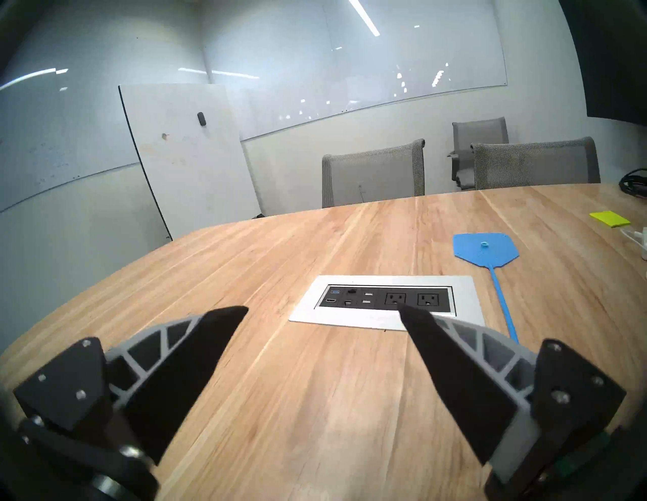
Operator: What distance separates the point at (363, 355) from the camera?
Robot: Roughly 0.261 m
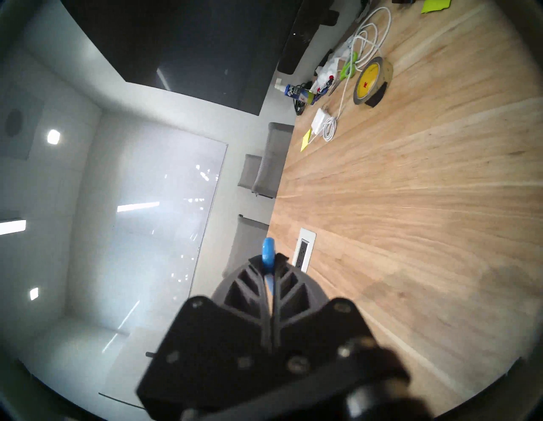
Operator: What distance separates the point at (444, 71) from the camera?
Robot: Roughly 0.238 m
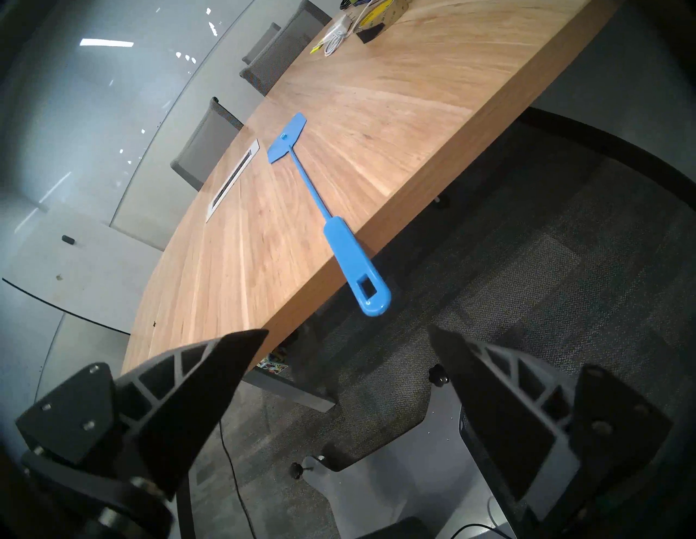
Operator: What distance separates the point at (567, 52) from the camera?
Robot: Roughly 0.159 m
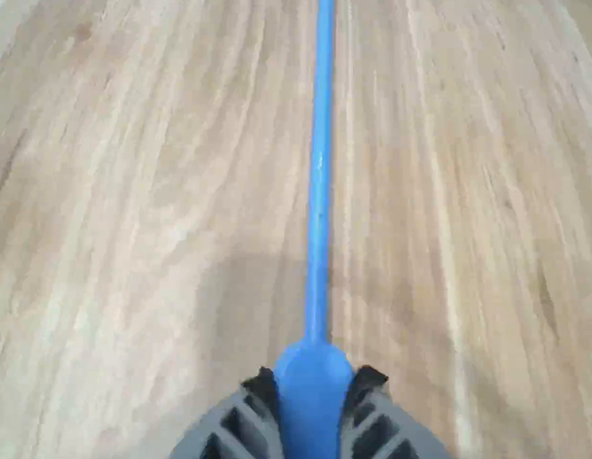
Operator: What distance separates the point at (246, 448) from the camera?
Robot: Roughly 0.091 m
